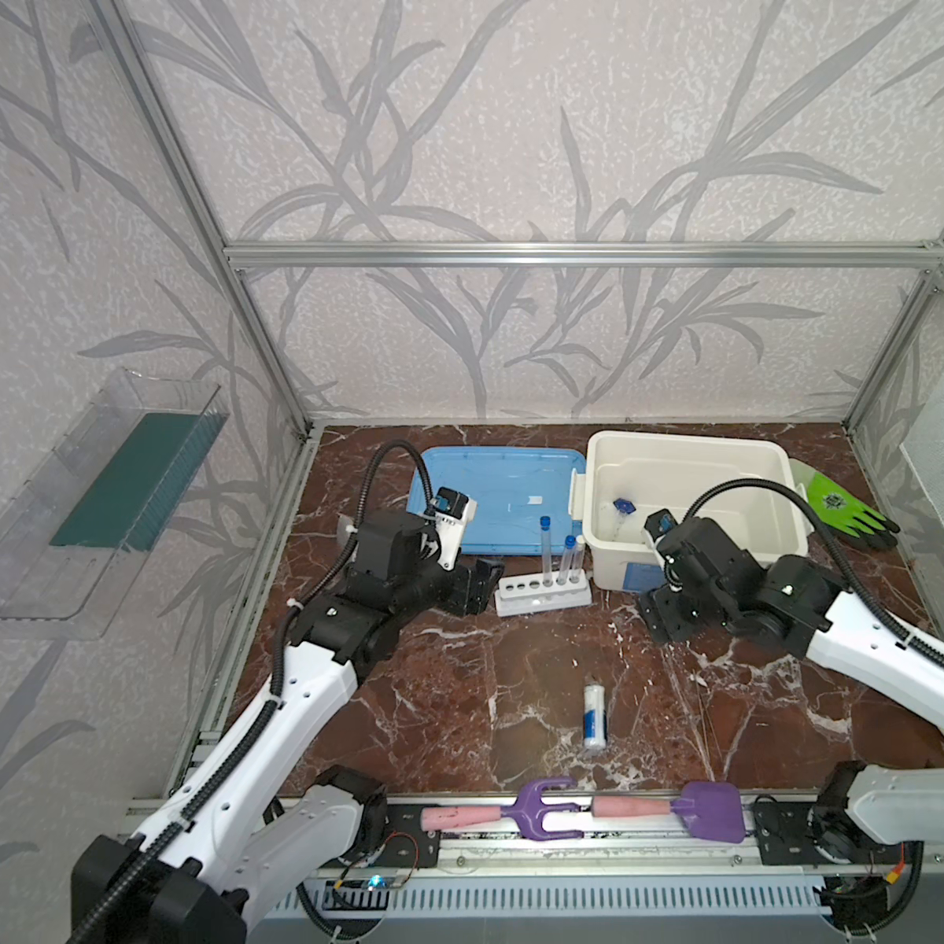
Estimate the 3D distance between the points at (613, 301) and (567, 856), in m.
0.882
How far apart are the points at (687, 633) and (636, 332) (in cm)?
64.8
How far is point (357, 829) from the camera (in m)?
0.648
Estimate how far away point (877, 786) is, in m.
0.624
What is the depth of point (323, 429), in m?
1.252
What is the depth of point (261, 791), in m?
0.450
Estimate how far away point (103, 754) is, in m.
0.747
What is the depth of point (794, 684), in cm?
89.0
